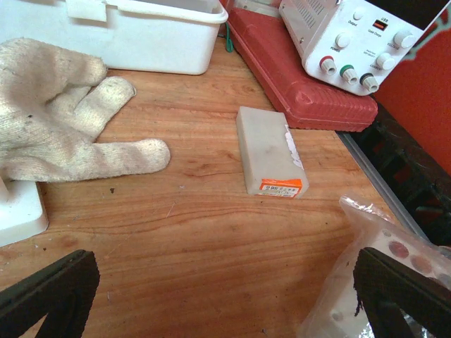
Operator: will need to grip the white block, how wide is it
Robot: approximately 5.0 centimetres
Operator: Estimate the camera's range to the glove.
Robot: approximately 22.8 centimetres
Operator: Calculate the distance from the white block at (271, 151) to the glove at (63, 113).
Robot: approximately 17.9 centimetres
